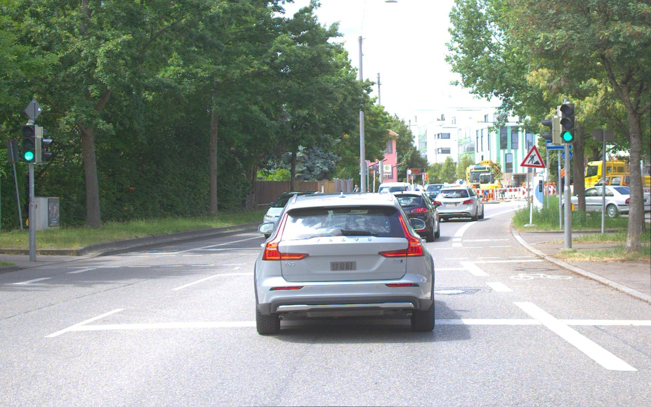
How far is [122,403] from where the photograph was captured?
334 inches

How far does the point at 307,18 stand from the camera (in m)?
47.8

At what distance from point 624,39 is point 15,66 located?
11.3m

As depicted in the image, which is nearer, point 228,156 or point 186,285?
point 186,285

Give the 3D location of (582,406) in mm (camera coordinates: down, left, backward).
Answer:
(1429, -1802, -8071)

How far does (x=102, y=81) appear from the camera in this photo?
1250 inches

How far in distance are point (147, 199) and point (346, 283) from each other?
38.6 metres

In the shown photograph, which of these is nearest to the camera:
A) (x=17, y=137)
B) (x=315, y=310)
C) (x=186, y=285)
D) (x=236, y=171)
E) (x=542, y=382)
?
(x=542, y=382)

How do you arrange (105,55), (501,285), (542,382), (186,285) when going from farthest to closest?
(105,55)
(186,285)
(501,285)
(542,382)

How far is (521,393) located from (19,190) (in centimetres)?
3496

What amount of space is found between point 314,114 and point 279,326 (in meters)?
44.5

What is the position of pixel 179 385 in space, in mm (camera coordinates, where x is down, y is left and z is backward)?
(1448, 1123, -9103)

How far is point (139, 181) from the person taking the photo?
159 ft

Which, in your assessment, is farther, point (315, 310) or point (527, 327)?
point (527, 327)

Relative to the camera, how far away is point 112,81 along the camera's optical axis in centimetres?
3100

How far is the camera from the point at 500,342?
11568 mm

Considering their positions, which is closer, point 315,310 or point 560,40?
point 315,310

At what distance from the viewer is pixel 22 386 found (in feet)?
30.9

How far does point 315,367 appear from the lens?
9.92 metres

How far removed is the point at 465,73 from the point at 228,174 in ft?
68.4

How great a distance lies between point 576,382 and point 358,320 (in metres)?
2.81

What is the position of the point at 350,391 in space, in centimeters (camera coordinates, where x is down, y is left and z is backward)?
(144, -20, -876)

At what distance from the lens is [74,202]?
44357mm
